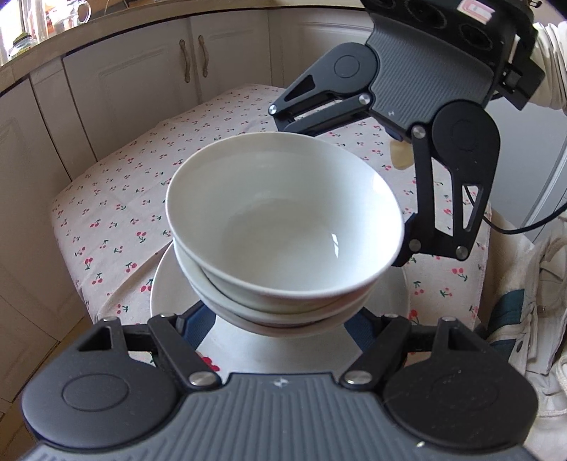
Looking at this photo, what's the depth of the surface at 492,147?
approx. 0.090 m
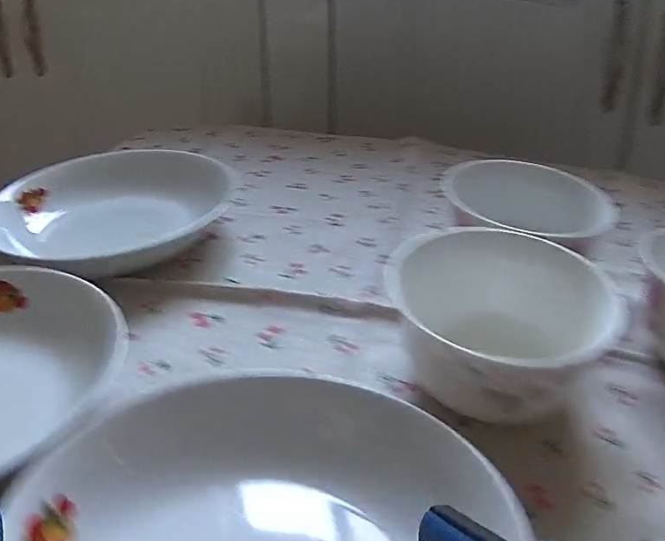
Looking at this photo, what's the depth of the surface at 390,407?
approx. 0.252 m
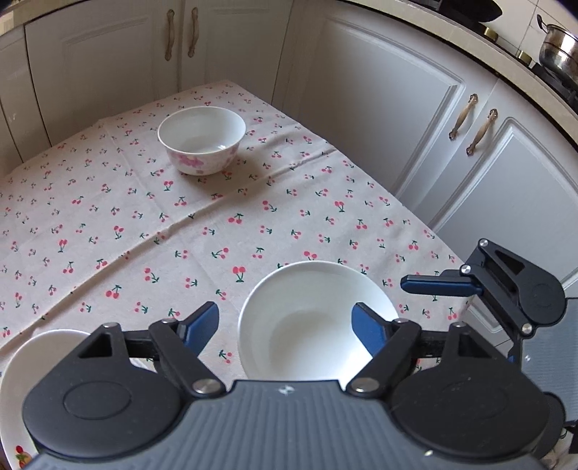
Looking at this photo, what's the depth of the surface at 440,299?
approx. 0.276 m
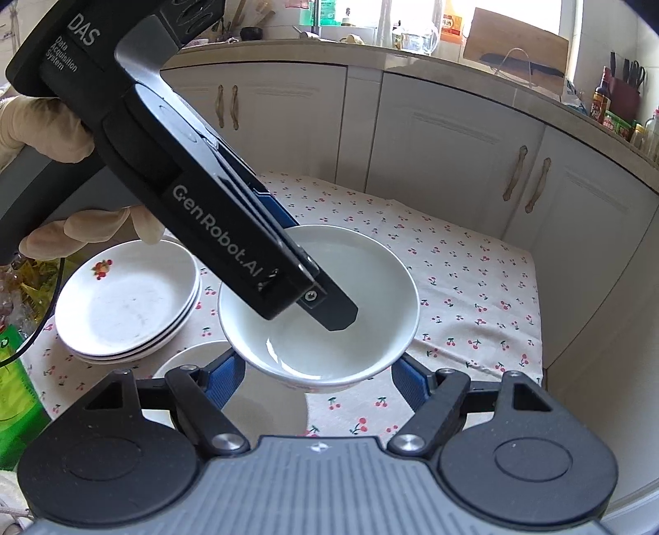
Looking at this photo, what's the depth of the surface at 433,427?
approx. 0.061 m
